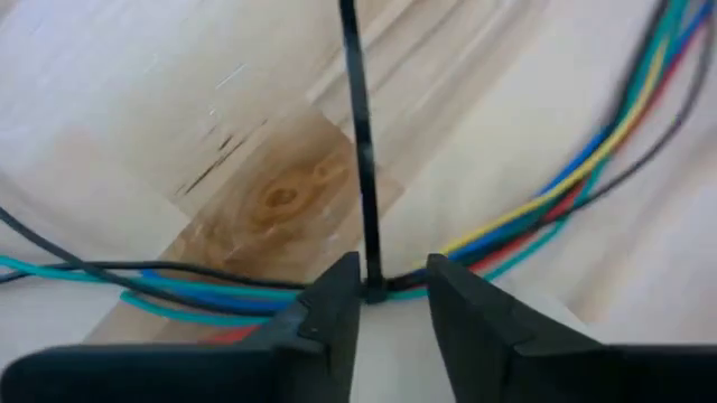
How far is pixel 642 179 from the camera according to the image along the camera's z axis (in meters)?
0.153

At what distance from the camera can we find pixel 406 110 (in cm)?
13.4

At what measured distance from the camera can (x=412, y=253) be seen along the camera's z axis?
5.48 inches

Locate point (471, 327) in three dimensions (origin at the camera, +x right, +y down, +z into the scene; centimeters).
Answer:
(2.2, 2.5, 7.4)

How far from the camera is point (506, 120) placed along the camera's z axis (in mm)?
141

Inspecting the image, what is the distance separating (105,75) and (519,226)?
0.512 ft

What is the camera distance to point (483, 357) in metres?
0.068

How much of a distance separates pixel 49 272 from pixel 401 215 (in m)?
0.119

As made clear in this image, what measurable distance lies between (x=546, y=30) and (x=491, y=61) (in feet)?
0.087

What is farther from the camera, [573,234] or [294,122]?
[573,234]

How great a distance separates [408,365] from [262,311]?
61mm

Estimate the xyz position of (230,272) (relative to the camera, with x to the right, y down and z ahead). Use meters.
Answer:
(-0.046, 0.024, 0.127)

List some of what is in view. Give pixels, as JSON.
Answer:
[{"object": "cables", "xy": [538, 202]}]

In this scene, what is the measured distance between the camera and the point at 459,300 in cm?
7.9

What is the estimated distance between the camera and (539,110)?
5.64 inches

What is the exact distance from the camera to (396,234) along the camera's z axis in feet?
0.452

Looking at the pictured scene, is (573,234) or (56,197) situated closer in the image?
(56,197)
